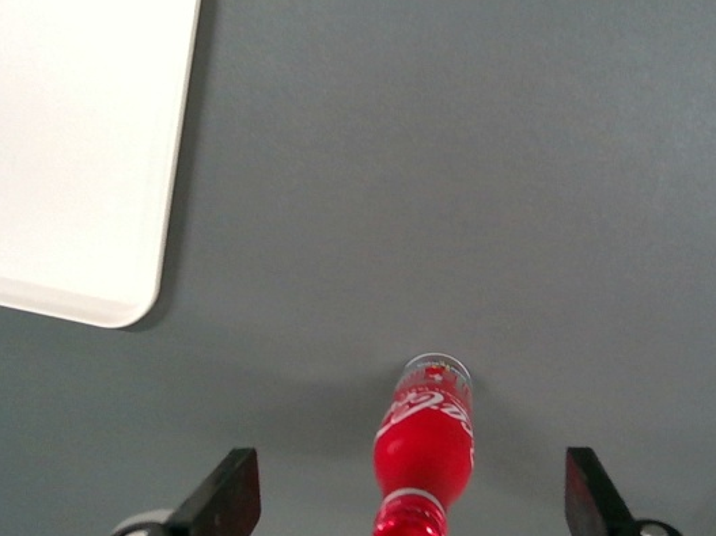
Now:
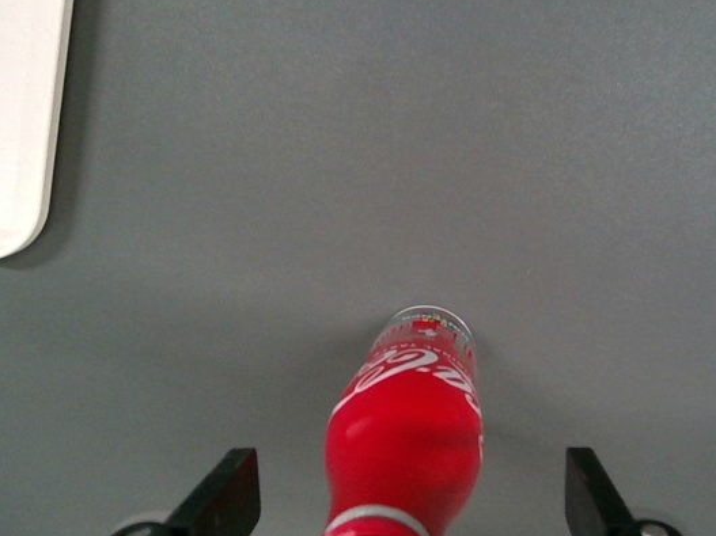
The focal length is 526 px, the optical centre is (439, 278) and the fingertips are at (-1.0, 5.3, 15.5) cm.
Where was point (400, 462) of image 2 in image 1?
[422, 467]
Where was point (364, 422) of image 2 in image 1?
[399, 443]
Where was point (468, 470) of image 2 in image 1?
[463, 472]
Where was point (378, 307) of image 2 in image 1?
[398, 354]
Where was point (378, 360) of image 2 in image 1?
[404, 400]
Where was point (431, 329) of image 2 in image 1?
[438, 374]
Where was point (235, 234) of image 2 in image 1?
[293, 295]
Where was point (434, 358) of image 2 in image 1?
[440, 398]
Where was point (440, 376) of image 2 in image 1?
[445, 411]
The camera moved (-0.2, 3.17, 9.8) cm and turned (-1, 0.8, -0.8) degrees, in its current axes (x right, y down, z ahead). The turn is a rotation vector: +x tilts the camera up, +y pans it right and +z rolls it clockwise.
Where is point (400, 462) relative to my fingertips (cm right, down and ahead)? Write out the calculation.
Match in image 1: (422, 467)
Lens distortion: small, but the point shifts too little to triangulate reliably
Depth by eye ≈ 13.9 cm
Right of the camera = (x − centre x) × depth ÷ focal length = (400 − 439) × 13.9 ÷ 526 = -1.0 cm
Down from the camera = (y − centre y) × depth ÷ focal length = (462 − 278) × 13.9 ÷ 526 = 4.9 cm
Offset = (right, down, depth) − fingertips = (-1.0, 4.9, 13.9) − (-1.0, 5.3, 15.5) = (0.0, -0.4, -1.6) cm
Between the fingers? yes
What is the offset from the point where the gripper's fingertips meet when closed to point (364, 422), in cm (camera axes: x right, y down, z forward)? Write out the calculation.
Match in image 1: (399, 443)
Lens distortion: small
With the camera's turn undone = (399, 443) rotated by (1, -0.8, 0.8) degrees = (390, 433)
Parallax in x = 390 − 364 = 26 px
Pixels from centre = 390 − 439 = -49 px
Depth = (focal length × move right − pixels from centre × move ahead) ÷ parallax = (526 × (-0.2) − (-49) × 9.8) ÷ 26 = (-105.2 − (-480.2)) ÷ 26 = 375 ÷ 26 = 14.4 cm
Right of the camera = (x − centre x) × depth ÷ focal length = (364 − 439) × 14.4 ÷ 526 = -2.1 cm
Down from the camera = (y − centre y) × depth ÷ focal length = (422 − 278) × 14.4 ÷ 526 = 3.9 cm
Offset = (right, down, depth) − fingertips = (-2.1, 3.9, 14.4) − (-1.0, 5.3, 15.5) = (-1.1, -1.4, -1.1) cm
Between the fingers? maybe
